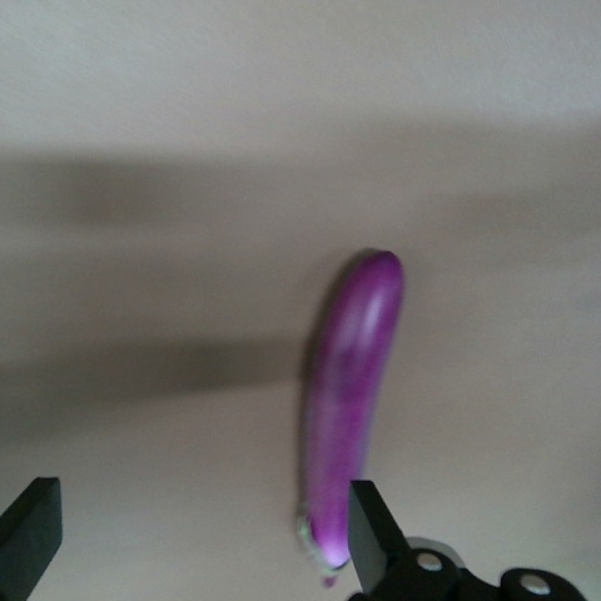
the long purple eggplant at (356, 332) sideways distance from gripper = 7.3 centimetres right
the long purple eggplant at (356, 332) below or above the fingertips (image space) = above
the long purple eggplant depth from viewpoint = 25.8 centimetres
